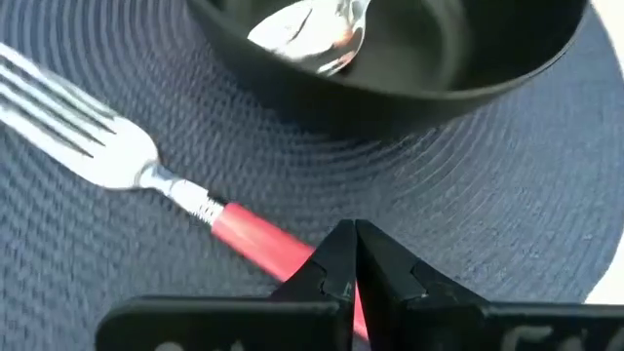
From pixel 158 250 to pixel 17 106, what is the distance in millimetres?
82

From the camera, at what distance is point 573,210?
0.517 feet

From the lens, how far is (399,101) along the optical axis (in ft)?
0.32

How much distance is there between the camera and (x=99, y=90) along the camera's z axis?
0.13m

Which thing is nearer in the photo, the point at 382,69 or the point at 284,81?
the point at 284,81

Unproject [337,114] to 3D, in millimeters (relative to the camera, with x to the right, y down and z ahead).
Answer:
(8, -23, 111)

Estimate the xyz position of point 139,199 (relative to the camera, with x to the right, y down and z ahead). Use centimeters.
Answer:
(-6.8, 0.8, 12.2)

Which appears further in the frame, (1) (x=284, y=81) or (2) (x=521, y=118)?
(2) (x=521, y=118)

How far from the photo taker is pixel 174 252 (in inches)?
4.62

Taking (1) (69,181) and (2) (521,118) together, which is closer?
(1) (69,181)

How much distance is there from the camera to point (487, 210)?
14.8cm

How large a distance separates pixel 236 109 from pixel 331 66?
0.157 ft

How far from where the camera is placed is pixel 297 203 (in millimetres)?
131

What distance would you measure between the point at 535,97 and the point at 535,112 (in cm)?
1.1

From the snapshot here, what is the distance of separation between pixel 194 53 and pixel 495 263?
0.553 ft

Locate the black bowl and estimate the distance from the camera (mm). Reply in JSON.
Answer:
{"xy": [487, 67], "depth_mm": 154}

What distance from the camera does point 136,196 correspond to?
0.12 metres

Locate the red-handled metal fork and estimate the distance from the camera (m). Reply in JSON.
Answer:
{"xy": [146, 175], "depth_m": 0.124}

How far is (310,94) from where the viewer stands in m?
0.10
